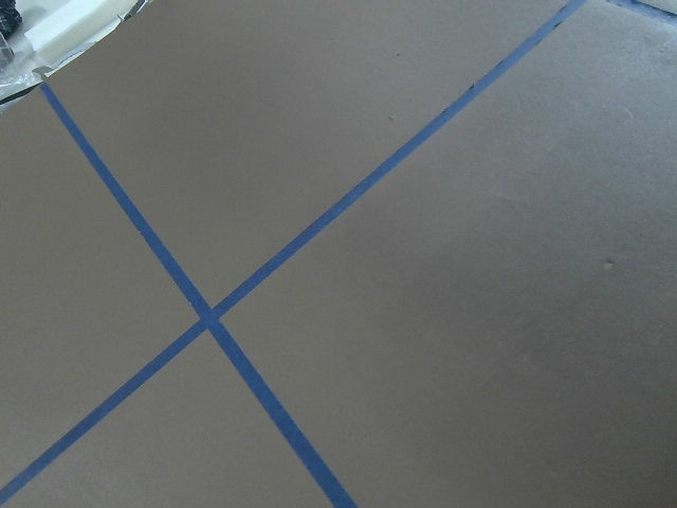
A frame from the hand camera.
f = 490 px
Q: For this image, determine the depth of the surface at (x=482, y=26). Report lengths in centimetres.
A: About 41.1cm.
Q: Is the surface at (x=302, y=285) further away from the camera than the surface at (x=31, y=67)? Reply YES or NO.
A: NO.
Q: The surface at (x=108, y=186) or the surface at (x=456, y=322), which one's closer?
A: The surface at (x=456, y=322).
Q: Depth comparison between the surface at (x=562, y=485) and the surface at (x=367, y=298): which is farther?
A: The surface at (x=367, y=298).
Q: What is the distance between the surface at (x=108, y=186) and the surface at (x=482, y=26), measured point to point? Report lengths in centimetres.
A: About 35.3cm.
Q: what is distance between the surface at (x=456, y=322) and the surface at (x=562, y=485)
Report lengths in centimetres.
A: About 10.0cm.
